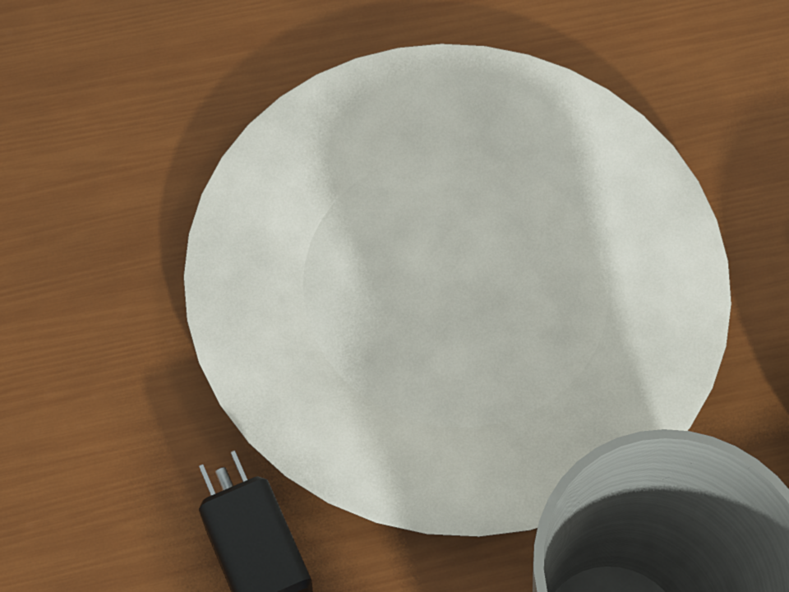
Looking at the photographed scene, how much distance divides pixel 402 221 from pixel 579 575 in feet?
0.542

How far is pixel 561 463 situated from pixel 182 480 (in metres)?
0.148

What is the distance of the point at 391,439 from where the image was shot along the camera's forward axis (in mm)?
525

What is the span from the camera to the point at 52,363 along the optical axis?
1.781 feet

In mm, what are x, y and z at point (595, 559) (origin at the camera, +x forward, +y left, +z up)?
(502, -75, -98)

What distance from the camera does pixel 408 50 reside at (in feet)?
1.947

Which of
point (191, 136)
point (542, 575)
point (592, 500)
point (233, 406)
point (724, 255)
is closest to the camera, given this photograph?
point (542, 575)

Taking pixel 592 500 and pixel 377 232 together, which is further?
pixel 377 232

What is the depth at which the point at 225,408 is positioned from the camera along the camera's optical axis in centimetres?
51.9

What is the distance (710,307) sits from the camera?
546 mm

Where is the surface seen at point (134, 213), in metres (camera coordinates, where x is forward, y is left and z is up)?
(0.574, 0.111, 0.035)

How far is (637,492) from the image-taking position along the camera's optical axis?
45.2 cm

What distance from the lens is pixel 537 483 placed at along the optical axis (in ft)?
1.686

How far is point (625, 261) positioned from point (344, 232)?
11.9cm

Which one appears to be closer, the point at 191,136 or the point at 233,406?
the point at 233,406

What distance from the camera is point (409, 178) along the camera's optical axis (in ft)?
1.905

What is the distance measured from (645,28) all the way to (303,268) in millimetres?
202
